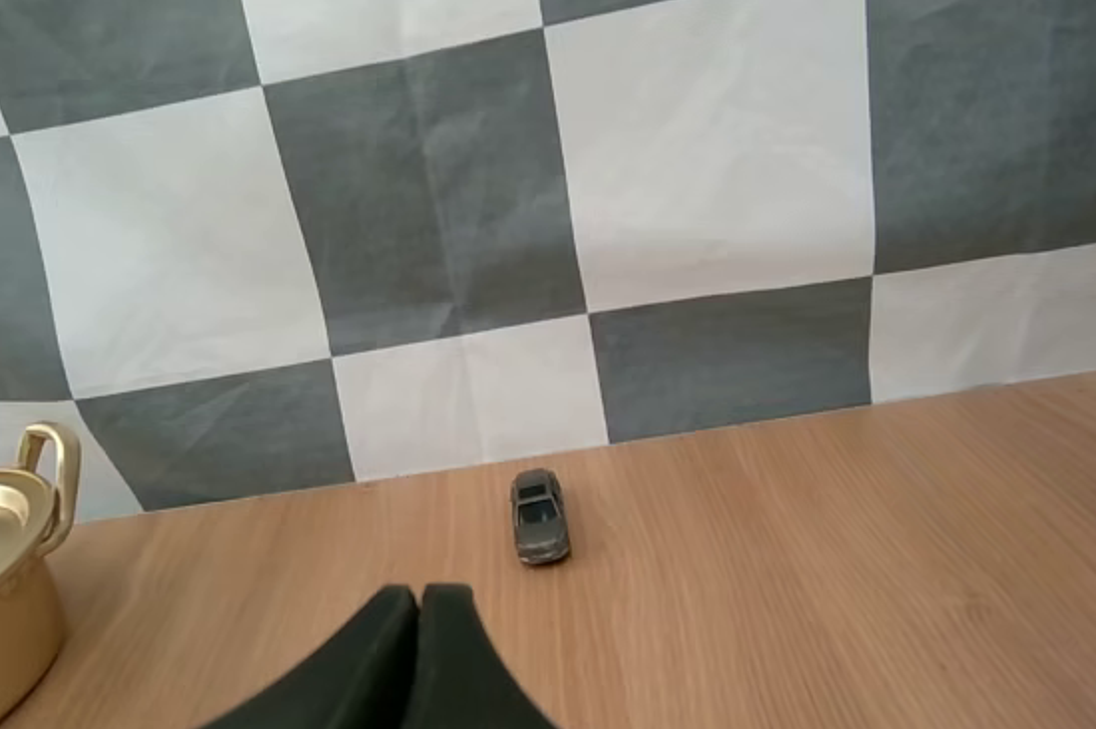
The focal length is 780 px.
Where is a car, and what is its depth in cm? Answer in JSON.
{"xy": [541, 536], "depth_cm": 36.7}
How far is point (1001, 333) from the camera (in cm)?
43.2
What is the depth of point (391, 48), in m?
0.408
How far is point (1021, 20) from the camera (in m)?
0.364
